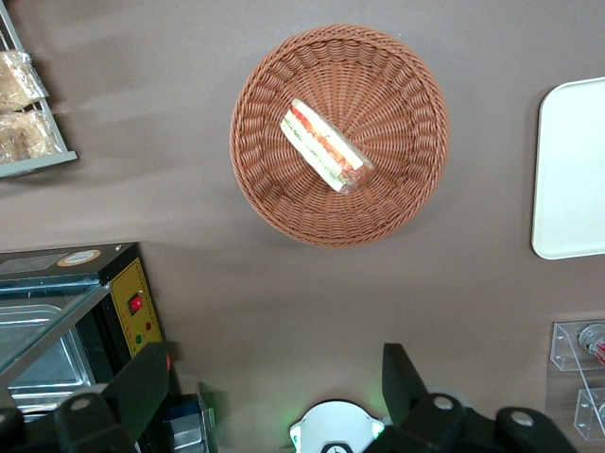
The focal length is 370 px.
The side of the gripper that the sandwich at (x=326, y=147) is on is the right.
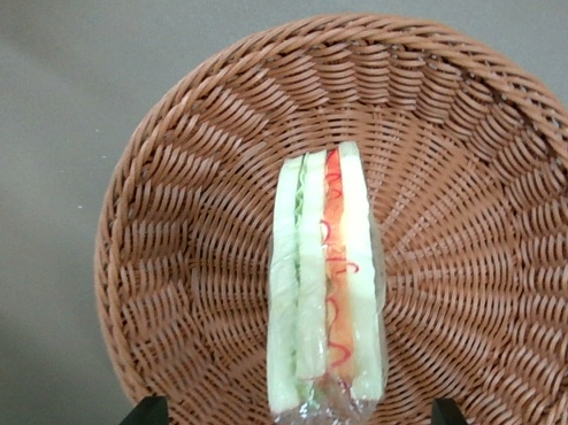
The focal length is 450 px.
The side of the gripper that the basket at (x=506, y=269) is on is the right.
